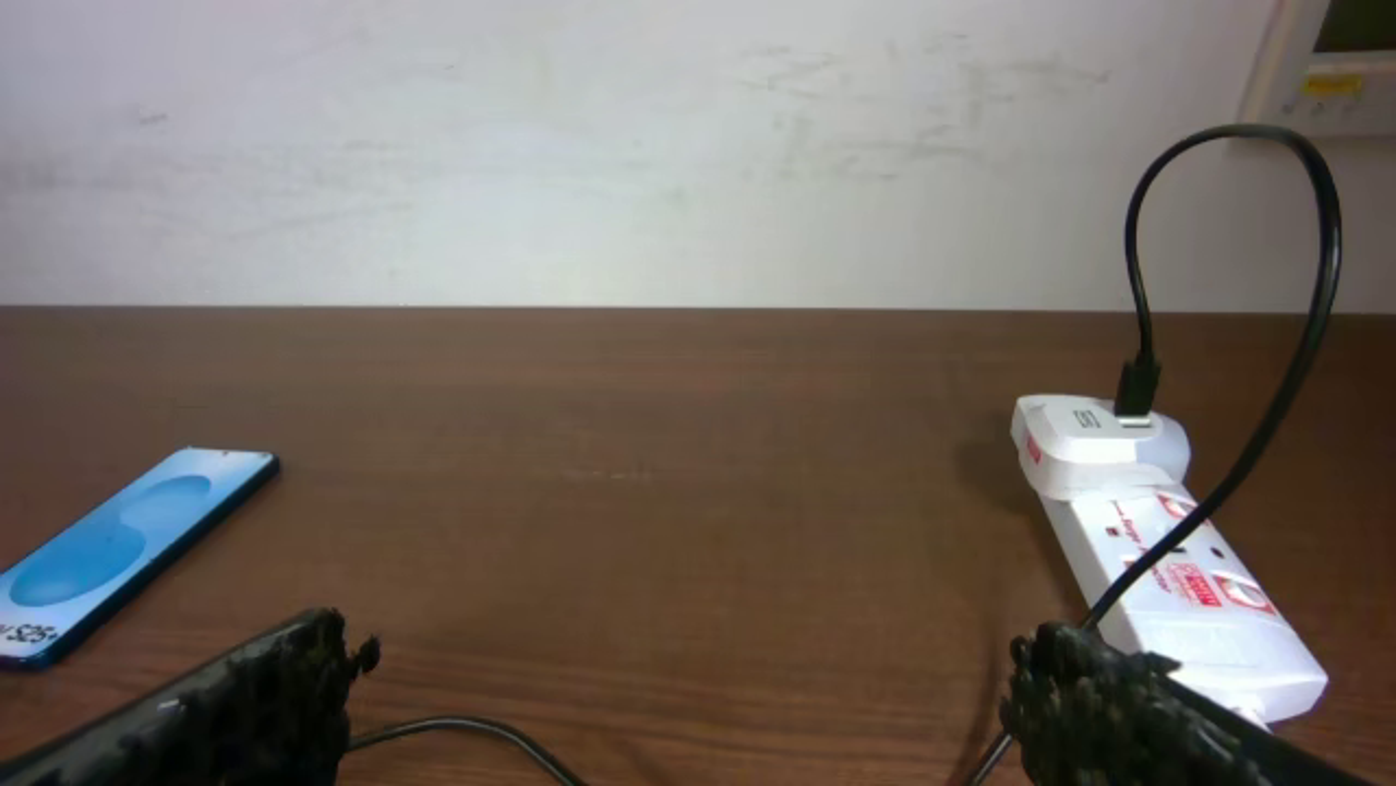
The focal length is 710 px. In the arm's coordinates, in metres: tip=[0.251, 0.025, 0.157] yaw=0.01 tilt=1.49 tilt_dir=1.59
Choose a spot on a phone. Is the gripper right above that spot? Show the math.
Phone: pixel (66, 588)
Where the gripper would land: below the picture
Error right in the picture ≈ -0.314 m
Error up in the picture ≈ 0.182 m
Picture right, in the arm's axes = (cos(yaw), sin(yaw)) = (cos(0.01), sin(0.01)) = (1.000, 0.010)
Picture up, in the arm's axes = (-sin(yaw), cos(yaw)) = (-0.010, 1.000)
Move = error right * picture right + error up * picture up = -0.314 * (1.000, 0.010) + 0.182 * (-0.010, 1.000) = (-0.316, 0.179) m
Goal = tip + move = (0.251, 0.025) + (-0.316, 0.179) = (-0.065, 0.204) m
Distance to move = sqrt((-0.316)^2 + 0.179^2) = 0.363 m
Lined up (within 0.02 m)? 0.363 >= 0.02, so no
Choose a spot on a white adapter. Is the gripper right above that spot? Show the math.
White adapter: pixel (1194, 614)
Where the gripper would land: below the picture
Error right in the picture ≈ 0.194 m
Error up in the picture ≈ 0.138 m
Picture right, in the arm's axes = (cos(yaw), sin(yaw)) = (cos(0.01), sin(0.01)) = (1.000, 0.010)
Picture up, in the arm's axes = (-sin(yaw), cos(yaw)) = (-0.010, 1.000)
Move = error right * picture right + error up * picture up = 0.194 * (1.000, 0.010) + 0.138 * (-0.010, 1.000) = (0.193, 0.140) m
Goal = tip + move = (0.251, 0.025) + (0.193, 0.140) = (0.444, 0.165) m
Distance to move = sqrt(0.193^2 + 0.140^2) = 0.238 m
Lined up (within 0.02 m)? 0.238 >= 0.02, so no
